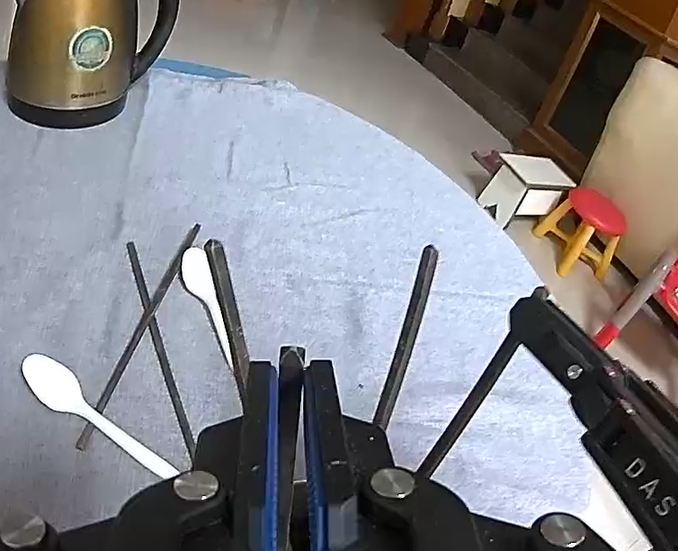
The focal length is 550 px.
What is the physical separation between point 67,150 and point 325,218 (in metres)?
0.294

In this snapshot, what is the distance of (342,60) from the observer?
272.8 cm

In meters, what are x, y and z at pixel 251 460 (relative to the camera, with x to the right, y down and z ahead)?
(-0.014, 0.030, 0.086)

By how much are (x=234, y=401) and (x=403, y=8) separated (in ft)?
10.990

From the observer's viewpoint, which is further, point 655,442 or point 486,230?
point 486,230

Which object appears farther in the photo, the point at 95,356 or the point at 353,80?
the point at 353,80

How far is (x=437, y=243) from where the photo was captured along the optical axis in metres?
0.630

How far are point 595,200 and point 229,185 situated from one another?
5.462 feet

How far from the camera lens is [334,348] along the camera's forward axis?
466 mm

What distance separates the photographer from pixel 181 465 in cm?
34.3

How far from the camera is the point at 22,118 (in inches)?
21.86

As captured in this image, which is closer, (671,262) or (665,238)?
(671,262)

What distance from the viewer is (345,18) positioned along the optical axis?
338.3 centimetres

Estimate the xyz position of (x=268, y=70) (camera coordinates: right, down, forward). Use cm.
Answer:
(-30.7, -91.7, 234.6)

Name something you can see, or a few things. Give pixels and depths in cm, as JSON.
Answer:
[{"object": "brass kettle", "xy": [84, 41], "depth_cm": 51.3}, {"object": "dark chopstick", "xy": [291, 363], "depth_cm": 12.3}]

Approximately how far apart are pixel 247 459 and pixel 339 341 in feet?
1.273

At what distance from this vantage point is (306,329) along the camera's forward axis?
473 mm

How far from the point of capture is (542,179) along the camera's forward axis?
1862mm
